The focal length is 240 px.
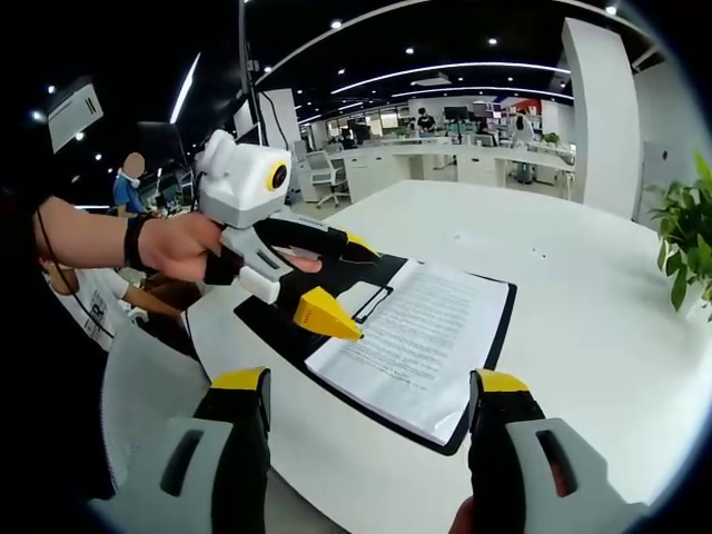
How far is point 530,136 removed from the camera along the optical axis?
2.826 m

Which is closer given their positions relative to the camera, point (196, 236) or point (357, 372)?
point (196, 236)

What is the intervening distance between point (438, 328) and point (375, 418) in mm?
156

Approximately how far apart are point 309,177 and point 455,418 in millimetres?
3671

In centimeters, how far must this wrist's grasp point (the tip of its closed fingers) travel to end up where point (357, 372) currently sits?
17.2

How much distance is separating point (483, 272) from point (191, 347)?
2.065ft

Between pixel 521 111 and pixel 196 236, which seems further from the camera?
pixel 521 111

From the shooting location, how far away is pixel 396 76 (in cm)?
412.4

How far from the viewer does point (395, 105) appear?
5.103 meters

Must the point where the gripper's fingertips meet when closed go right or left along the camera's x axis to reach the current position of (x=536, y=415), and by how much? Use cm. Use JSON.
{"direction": "right", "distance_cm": 8.2}

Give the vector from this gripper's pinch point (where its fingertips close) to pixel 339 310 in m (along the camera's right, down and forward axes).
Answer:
(-0.022, -0.035, 0.037)

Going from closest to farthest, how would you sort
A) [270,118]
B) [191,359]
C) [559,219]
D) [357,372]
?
1. [357,372]
2. [191,359]
3. [559,219]
4. [270,118]

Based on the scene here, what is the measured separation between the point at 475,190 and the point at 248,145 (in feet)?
3.101

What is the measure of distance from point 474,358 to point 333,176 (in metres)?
3.206

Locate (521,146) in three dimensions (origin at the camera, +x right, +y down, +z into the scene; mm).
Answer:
(1998, -1616, 2201)

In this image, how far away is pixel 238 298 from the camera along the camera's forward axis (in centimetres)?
49.2

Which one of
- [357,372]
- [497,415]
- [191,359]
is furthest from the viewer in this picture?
[191,359]

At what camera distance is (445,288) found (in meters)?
0.392

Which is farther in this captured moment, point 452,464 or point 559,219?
point 559,219

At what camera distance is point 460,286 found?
1.282ft

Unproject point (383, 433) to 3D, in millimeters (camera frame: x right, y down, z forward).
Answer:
(20, 179, 218)

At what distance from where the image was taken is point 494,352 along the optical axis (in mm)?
272

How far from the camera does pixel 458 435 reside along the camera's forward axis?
0.637 ft

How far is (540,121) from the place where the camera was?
4.283 metres

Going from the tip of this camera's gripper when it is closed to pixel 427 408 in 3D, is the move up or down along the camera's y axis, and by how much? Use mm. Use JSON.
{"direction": "down", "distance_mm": 87}

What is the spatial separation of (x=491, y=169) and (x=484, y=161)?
100mm

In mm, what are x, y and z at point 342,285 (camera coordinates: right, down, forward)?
(-46, 26, 468)
